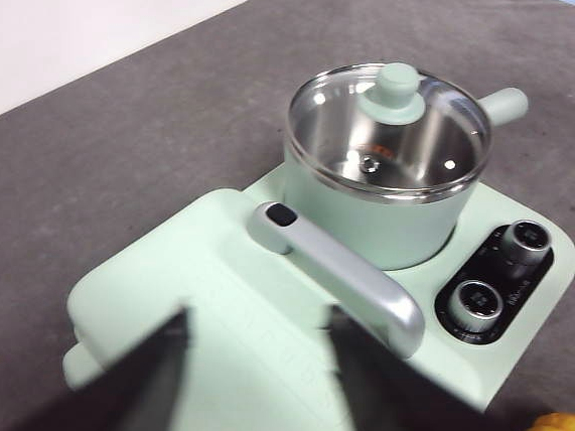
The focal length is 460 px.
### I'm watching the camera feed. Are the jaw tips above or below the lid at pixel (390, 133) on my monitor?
below

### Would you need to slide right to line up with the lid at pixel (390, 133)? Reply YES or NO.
YES

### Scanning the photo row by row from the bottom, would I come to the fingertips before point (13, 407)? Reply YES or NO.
NO

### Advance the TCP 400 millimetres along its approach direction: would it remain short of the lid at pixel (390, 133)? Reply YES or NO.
NO

